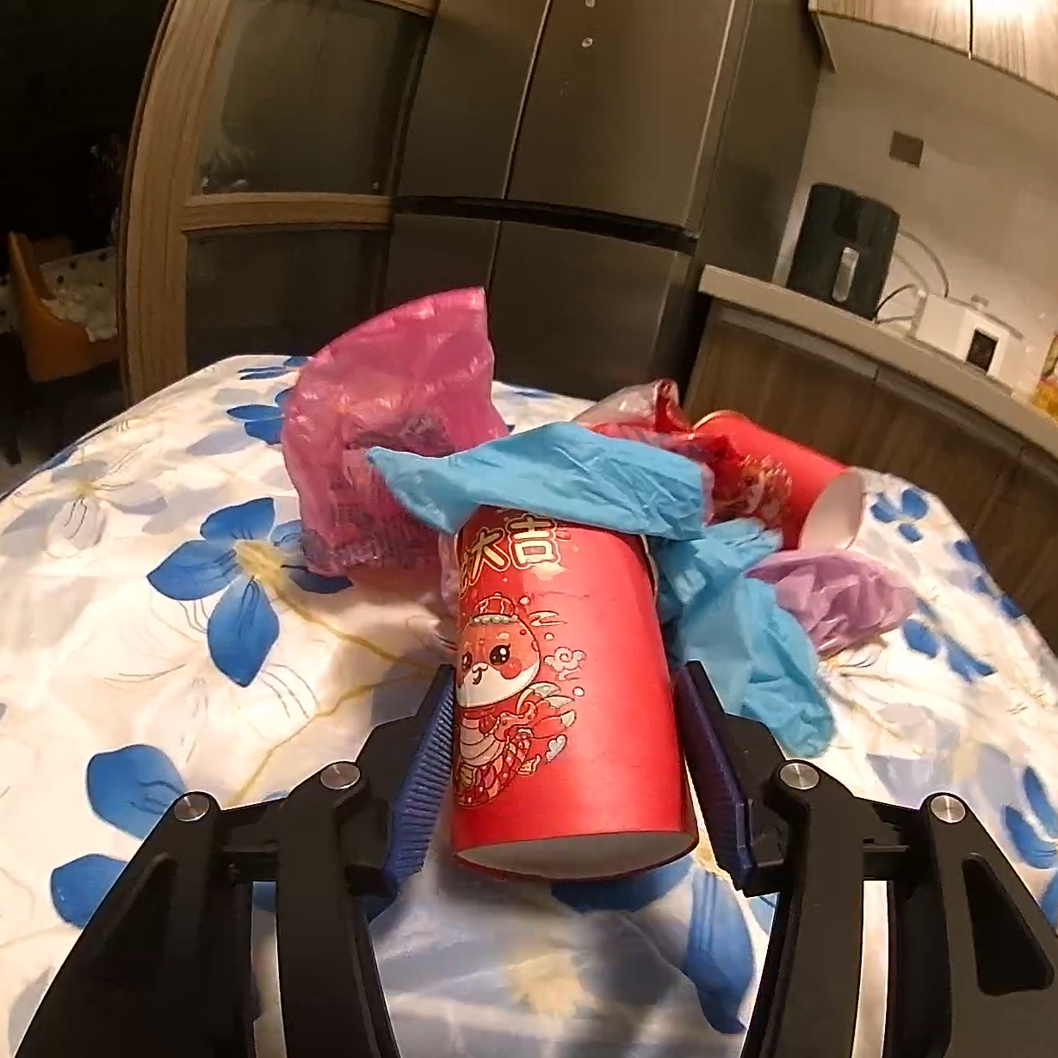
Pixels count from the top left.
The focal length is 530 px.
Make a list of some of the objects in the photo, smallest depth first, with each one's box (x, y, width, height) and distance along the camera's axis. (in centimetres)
- pink plastic bag: [282, 288, 224, 287]; 14.6 cm
- blue plastic bag: [368, 424, 465, 334]; 17.5 cm
- purple plastic bag: [749, 550, 167, 107]; 20.9 cm
- red plastic bag: [576, 379, 171, 142]; 24.8 cm
- dark refrigerator: [385, 0, 435, 398]; 72.0 cm
- black air fryer: [788, 183, 112, 136]; 88.0 cm

